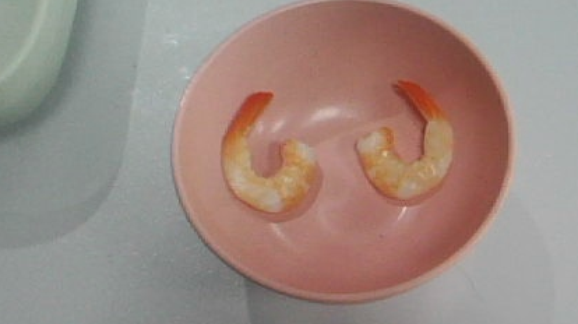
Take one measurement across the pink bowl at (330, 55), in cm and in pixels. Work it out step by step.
Physical size: about 13.4 cm
Edges: (173, 140), (511, 158)
Size in pixels = sqrt((511 - 173)^2 + (158 - 140)^2) = 338 px
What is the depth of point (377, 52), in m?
0.314
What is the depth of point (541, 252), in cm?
31.3
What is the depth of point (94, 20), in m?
0.370
